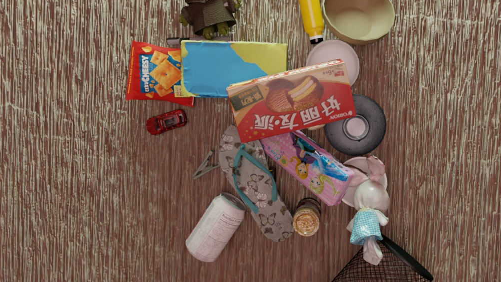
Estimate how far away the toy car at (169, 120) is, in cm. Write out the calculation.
Edges: (146, 128), (186, 115)
Physical size parallel to the image plane: about 9.3 cm
Size in the image = sqrt((186 - 146)^2 + (128 - 115)^2) = 42 px
Focal length: about 460 px
Depth = focal length * physical size / size in the image = 460 * 9.3 / 42 = 101.9 cm
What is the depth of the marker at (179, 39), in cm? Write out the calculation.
Edges: (166, 42), (230, 36)
Physical size parallel to the image plane: about 14.3 cm
Size in the image = sqrt((230 - 166)^2 + (42 - 36)^2) = 64 px
Depth = focal length * physical size / size in the image = 460 * 14.3 / 64 = 102.8 cm
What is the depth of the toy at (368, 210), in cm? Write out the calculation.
Edges: (359, 156), (376, 265)
Physical size parallel to the image plane: about 21.9 cm
Size in the image = sqrt((376 - 359)^2 + (265 - 156)^2) = 110 px
Depth = focal length * physical size / size in the image = 460 * 21.9 / 110 = 91.6 cm
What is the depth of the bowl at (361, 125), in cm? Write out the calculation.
Edges: (378, 104), (337, 150)
Physical size parallel to the image plane: about 13.2 cm
Size in the image = sqrt((378 - 337)^2 + (150 - 104)^2) = 62 px
Depth = focal length * physical size / size in the image = 460 * 13.2 / 62 = 97.9 cm
